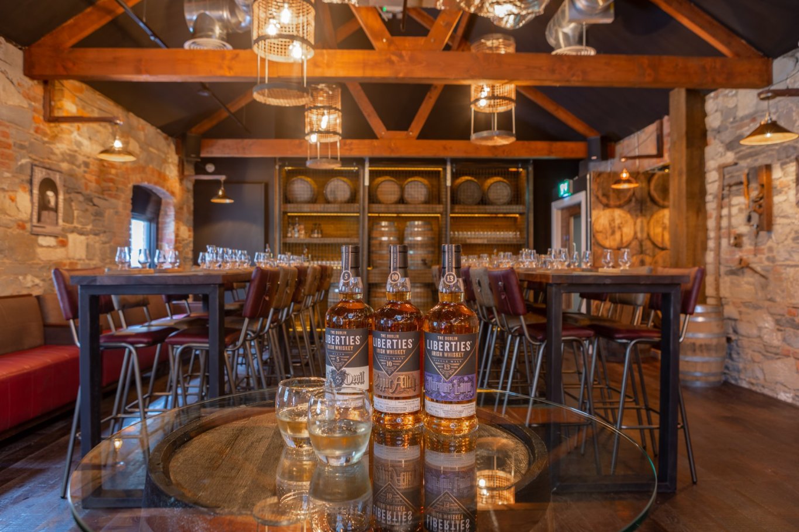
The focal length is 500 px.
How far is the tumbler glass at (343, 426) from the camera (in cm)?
76.2
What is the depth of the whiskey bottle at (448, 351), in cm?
89.9
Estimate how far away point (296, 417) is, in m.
0.851
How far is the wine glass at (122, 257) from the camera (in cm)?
314.6
